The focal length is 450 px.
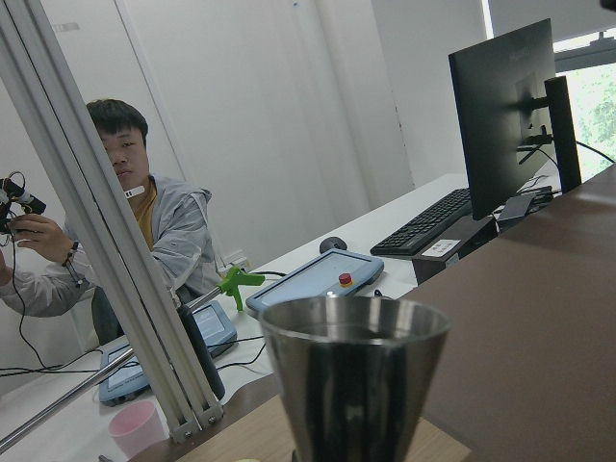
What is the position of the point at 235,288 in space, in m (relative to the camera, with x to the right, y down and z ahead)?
(-0.179, 0.134, 1.096)

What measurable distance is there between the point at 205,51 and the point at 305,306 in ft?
7.960

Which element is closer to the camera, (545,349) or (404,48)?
(545,349)

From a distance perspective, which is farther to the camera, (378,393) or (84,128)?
(84,128)

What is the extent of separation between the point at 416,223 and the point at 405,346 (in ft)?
3.554

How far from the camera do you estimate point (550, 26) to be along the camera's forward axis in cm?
105.8

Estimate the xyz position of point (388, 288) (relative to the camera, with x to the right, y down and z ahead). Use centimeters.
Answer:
(17.8, 12.2, 100.1)

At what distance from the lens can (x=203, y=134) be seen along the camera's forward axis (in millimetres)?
2496

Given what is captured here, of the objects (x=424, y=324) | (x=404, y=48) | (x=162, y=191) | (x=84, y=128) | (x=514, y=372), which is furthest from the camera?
(x=404, y=48)

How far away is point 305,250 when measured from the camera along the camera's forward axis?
138.5 cm

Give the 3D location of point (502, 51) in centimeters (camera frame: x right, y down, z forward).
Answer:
(38.3, -36.0, 88.2)

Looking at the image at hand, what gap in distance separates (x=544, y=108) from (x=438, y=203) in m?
0.419

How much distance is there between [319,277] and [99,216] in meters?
0.680

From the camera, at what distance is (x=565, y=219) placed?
0.830m

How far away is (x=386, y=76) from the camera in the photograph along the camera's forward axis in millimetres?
2216

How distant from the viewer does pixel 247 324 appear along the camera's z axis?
41.16 inches

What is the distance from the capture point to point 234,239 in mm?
2661

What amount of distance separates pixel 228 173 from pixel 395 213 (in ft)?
4.553

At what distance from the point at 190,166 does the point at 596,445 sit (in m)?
2.340

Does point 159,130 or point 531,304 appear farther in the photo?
point 159,130

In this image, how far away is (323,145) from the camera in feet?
9.072

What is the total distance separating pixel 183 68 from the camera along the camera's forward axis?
7.874 feet

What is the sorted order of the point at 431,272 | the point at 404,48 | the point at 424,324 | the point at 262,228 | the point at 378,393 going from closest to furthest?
the point at 378,393, the point at 424,324, the point at 431,272, the point at 404,48, the point at 262,228
